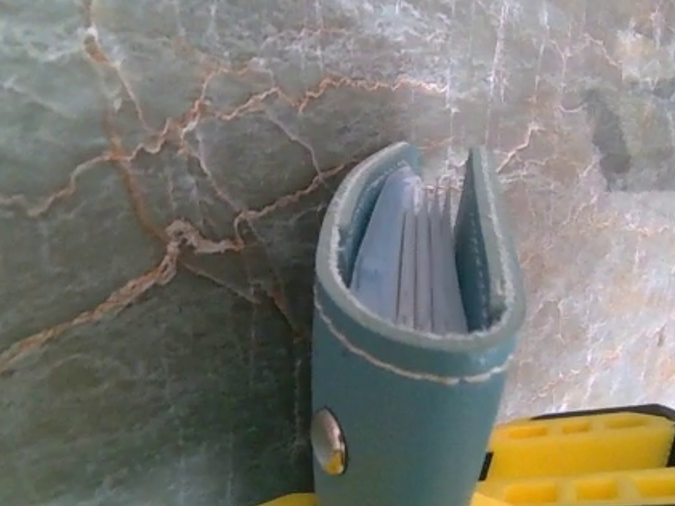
Say which is more distant from the camera: the surface at column 600, row 31 or the surface at column 478, row 39.
Probably the surface at column 600, row 31.
i need the depth for the surface at column 579, row 45
Maybe 173 millimetres.
When you look at this picture and think about how far things are from the camera, which would you say is nearer, the surface at column 517, row 50 or the surface at column 541, row 218?
Looks like the surface at column 517, row 50.
Does the surface at column 597, row 64 sit beyond the 300 millimetres mark from the camera?
Nope
